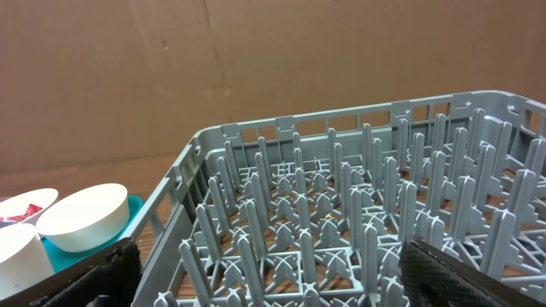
1. Depth of the rack at x=341, y=213 from the viewer? (in centimeters) Reply in plain English.
The depth of the rack at x=341, y=213 is 35.2 cm.
2. Please report the distance between the lens and pixel x=110, y=130. (in centimeters) Reply in plain English.
The distance from the camera to pixel x=110, y=130 comes out to 65.3 cm.
3. the depth at pixel x=388, y=153? (in centimeters) Reply in plain English.
In this image, the depth of pixel x=388, y=153 is roughly 47.4 cm.
4. I'd like the distance from the camera to pixel x=405, y=101. (in centimeters) Reply in plain English.
Pixel x=405, y=101 sits 44.4 cm from the camera.
